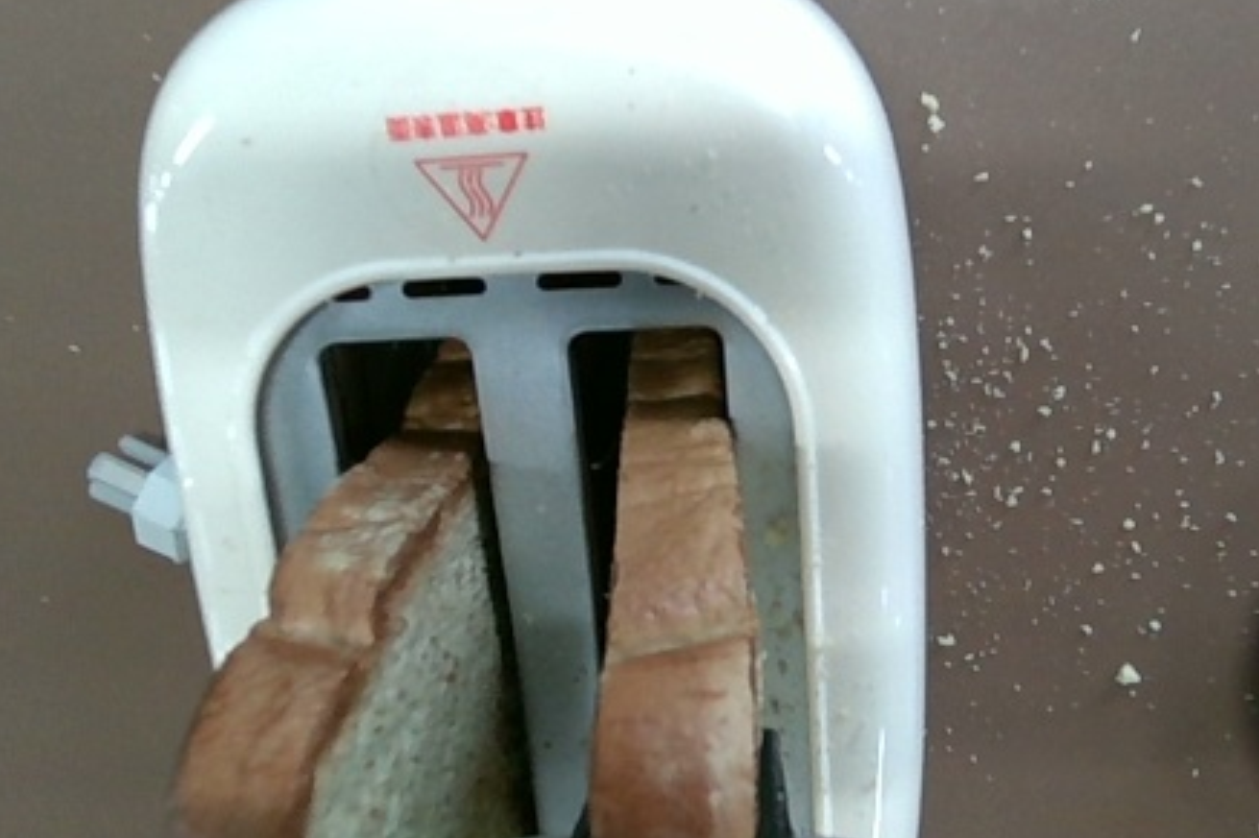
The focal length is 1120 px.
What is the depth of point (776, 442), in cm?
18.0
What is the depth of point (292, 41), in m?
0.164
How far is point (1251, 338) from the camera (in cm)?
33.8
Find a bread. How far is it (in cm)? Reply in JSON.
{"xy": [681, 675], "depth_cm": 13.1}
